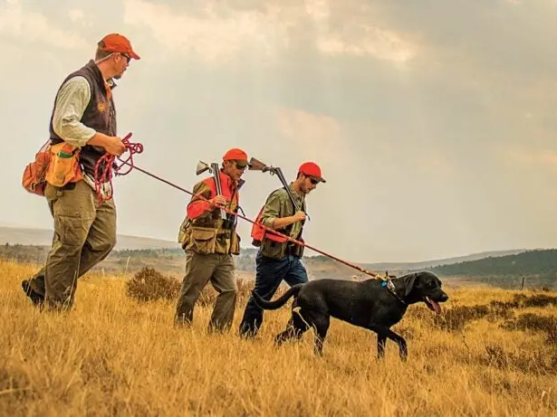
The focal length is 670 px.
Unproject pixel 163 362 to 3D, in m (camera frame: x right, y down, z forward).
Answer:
(-0.68, 0.91, 3.97)

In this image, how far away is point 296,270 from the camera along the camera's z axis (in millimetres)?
7088

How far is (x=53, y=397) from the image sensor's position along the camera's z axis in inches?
112

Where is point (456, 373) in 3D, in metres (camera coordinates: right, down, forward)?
(1.54, 1.42, 5.82)

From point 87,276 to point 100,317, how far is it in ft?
26.4

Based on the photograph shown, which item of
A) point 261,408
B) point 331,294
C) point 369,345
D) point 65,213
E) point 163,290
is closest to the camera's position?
point 261,408

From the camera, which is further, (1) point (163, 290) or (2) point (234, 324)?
(1) point (163, 290)

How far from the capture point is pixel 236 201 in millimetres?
6618

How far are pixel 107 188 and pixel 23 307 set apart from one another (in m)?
1.19

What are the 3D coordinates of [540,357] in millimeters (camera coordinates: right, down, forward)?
(3052, 1743, 7883)

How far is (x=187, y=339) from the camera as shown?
520cm

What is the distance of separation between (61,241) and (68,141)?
2.74ft

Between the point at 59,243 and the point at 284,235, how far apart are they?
7.22 ft

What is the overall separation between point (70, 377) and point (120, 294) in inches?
271

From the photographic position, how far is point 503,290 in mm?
18289

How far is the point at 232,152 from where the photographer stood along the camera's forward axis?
657cm

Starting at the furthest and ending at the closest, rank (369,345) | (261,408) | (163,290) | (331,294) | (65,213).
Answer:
(163,290) > (369,345) > (331,294) > (65,213) > (261,408)

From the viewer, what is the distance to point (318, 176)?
6.99m

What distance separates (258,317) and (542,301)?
390 inches

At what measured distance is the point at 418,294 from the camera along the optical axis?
607 cm

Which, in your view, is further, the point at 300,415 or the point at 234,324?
the point at 234,324

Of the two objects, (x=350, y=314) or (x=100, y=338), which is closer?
(x=100, y=338)

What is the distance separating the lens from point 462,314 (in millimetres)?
12076
